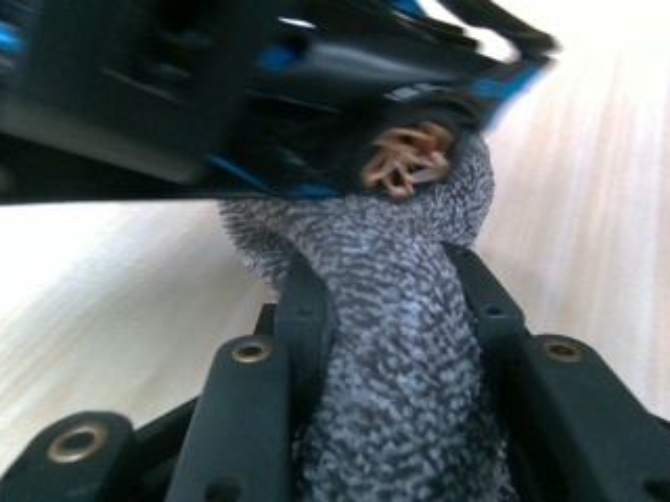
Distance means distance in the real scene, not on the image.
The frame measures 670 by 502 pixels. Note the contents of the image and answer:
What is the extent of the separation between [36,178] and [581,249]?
0.170 meters

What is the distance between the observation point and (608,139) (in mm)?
207

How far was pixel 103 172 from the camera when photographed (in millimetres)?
65

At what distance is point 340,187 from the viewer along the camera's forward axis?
0.087 m

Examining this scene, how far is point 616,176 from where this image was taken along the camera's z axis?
19.3cm

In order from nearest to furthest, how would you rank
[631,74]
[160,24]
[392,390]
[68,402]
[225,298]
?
1. [160,24]
2. [392,390]
3. [68,402]
4. [225,298]
5. [631,74]

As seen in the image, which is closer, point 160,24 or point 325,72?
point 160,24

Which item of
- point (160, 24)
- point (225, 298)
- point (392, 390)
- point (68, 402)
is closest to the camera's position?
point (160, 24)

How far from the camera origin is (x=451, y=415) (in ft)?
0.221

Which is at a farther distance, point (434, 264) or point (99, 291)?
point (99, 291)

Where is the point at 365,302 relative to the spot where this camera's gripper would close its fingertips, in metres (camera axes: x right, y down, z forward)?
(-0.005, 0.001, -0.038)

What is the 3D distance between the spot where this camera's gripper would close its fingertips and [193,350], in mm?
61

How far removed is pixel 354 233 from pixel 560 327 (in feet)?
0.331

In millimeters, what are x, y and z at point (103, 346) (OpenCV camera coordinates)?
(-69, 28, 135)

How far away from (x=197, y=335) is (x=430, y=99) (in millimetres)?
99

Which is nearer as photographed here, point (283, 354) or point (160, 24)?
point (160, 24)

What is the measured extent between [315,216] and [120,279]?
0.090m

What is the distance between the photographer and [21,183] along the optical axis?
61 mm

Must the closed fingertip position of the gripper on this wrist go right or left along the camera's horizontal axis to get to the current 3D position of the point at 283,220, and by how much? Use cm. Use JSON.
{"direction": "left", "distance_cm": 2.1}

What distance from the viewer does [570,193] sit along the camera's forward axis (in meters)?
0.185

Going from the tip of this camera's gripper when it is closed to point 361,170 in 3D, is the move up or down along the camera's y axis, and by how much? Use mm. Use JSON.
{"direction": "up", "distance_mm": 23}

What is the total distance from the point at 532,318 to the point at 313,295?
0.100m

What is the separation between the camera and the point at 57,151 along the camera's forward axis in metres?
0.060

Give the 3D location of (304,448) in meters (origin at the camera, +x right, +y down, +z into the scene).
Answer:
(-0.005, 0.030, 0.068)

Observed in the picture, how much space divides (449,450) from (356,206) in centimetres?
4.5

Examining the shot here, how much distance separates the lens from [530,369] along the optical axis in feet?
0.220

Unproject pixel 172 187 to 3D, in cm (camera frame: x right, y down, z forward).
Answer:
(-2.5, -1.0, 7.0)
